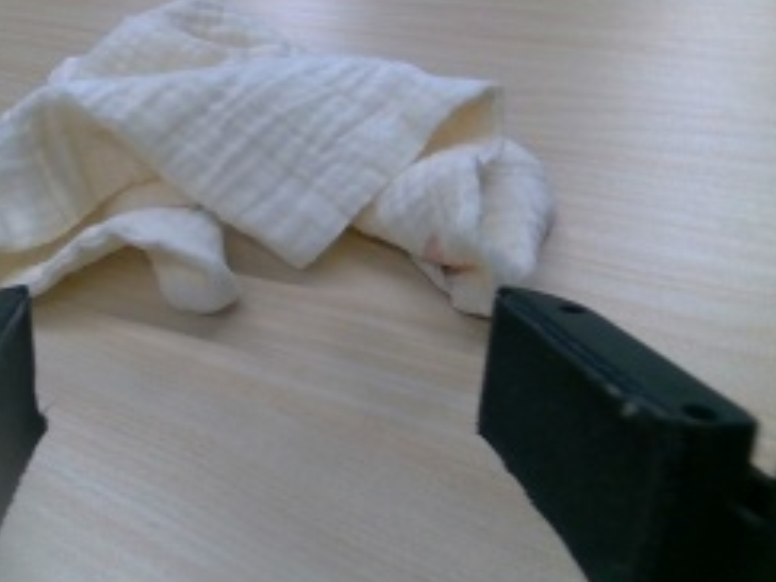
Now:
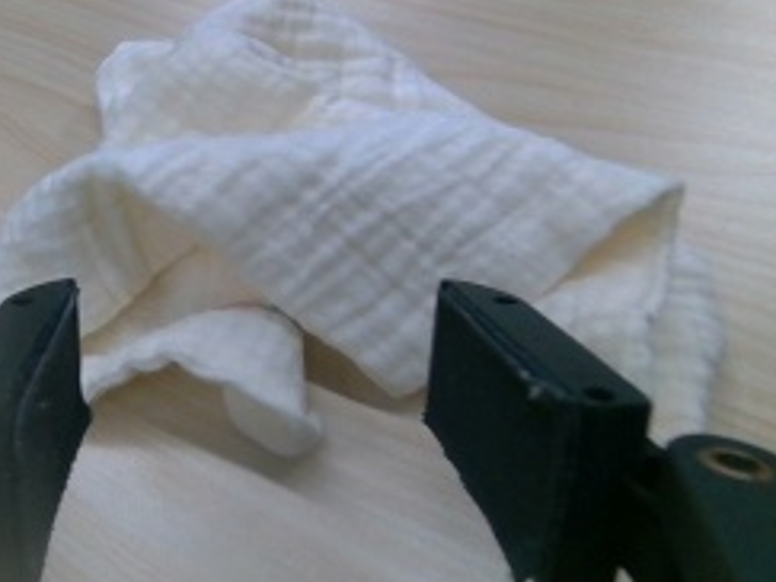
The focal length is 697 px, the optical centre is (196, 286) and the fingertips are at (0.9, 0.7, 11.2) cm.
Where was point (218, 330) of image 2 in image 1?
[151, 217]
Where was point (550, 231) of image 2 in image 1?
[405, 122]
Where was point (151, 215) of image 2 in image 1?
[93, 147]
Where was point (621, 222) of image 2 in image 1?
[456, 108]
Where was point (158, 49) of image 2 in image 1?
[97, 42]
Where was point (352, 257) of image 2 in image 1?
[254, 152]
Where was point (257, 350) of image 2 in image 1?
[182, 227]
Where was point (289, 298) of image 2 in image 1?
[206, 190]
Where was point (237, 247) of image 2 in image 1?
[162, 150]
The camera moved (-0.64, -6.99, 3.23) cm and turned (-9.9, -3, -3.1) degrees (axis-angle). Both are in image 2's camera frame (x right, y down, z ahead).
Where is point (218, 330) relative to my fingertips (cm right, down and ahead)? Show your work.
Match in image 1: (151, 217)
Lens distortion: small
With the camera's turn undone = (151, 217) rotated by (9.9, 3, 3.1) degrees = (194, 91)
Shift in y = 91 - 330 = -239 px
Pixels from centre = 91 - 286 = -195 px
Depth = (focal length * move down - pixels from centre * move ahead) / shift = (697 * (-6.99) - (-195) * 3.23) / (-239) = (-4872.03 - (-629.85)) / (-239) = -4242.18 / (-239) = 17.7 cm
Right of the camera = (x - centre x) * depth / focal length = (218 - 196) * 17.7 / 697 = 0.6 cm
Down from the camera = (y - centre y) * depth / focal length = (330 - 286) * 17.7 / 697 = 1.1 cm
Offset = (right, down, depth) - fingertips = (0.6, 1.1, 17.7) - (0.9, 0.7, 11.2) = (-0.3, 0.4, 6.5) cm
Between the fingers? no
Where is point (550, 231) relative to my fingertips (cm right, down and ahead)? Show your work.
Match in image 1: (405, 122)
Lens distortion: small
With the camera's turn undone = (405, 122) rotated by (9.9, 3, 3.1) degrees = (472, -2)
Shift in y = -2 - 231 = -233 px
Pixels from centre = -2 - 286 = -288 px
Depth = (focal length * move down - pixels from centre * move ahead) / shift = (697 * (-6.99) - (-288) * 3.23) / (-233) = (-4872.03 - (-930.24)) / (-233) = -3941.79 / (-233) = 16.9 cm
Right of the camera = (x - centre x) * depth / focal length = (550 - 196) * 16.9 / 697 = 8.6 cm
Down from the camera = (y - centre y) * depth / focal length = (231 - 286) * 16.9 / 697 = -1.3 cm
Offset = (right, down, depth) - fingertips = (8.6, -1.3, 16.9) - (0.9, 0.7, 11.2) = (7.7, -2.0, 5.7) cm
Between the fingers? no
